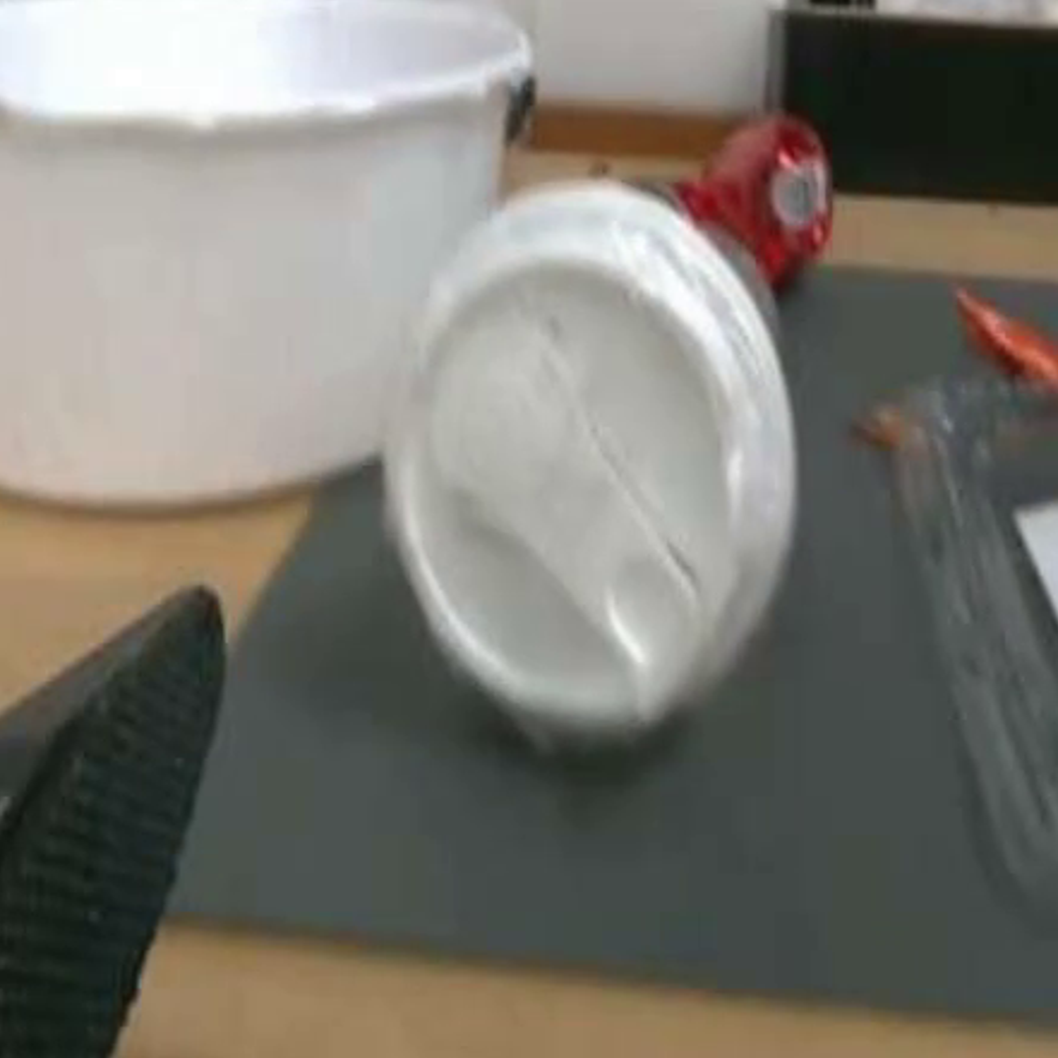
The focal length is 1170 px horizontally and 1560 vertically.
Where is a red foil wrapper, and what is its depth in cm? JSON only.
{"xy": [766, 190], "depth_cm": 48.4}
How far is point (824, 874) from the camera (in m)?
0.234
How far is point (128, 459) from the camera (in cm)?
33.6
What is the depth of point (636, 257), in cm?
22.7
